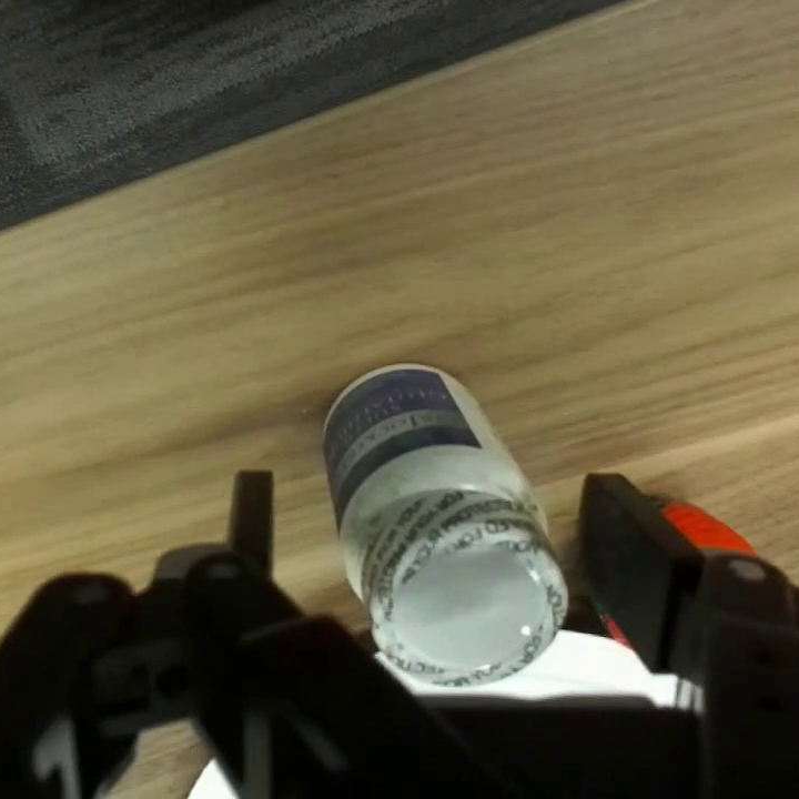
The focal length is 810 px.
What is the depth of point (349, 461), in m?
0.195
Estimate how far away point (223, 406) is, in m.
0.233
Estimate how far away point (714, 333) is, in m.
0.229
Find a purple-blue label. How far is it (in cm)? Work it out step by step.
Pixel: (397, 417)
Endpoints: (327, 466), (453, 396)
Size in pixels = sqrt((453 - 327)^2 + (466 - 396)^2) = 144 px
Actual size: about 3.6 cm
Depth = focal length * actual size / size in pixels = 810 * 3.6 / 144 = 20.2 cm
